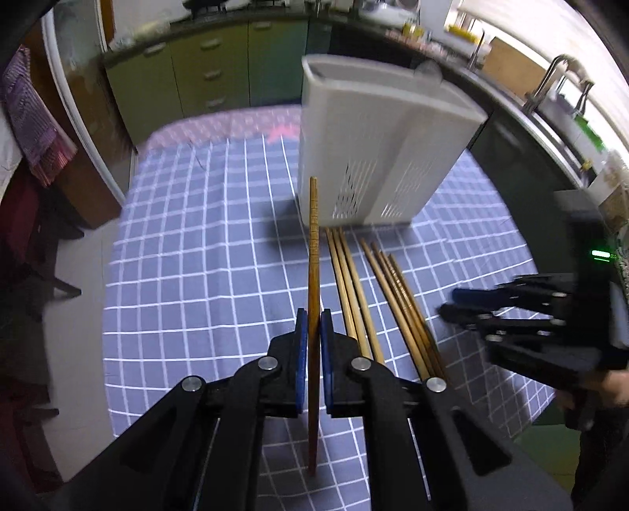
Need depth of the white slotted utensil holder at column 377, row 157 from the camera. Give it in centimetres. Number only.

16.9

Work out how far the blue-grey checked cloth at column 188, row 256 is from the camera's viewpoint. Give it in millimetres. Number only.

225

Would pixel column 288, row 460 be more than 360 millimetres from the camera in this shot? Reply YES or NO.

NO

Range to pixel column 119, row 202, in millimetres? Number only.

914

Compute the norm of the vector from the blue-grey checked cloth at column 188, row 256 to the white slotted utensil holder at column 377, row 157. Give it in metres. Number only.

0.199

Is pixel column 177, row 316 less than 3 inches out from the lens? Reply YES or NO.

NO

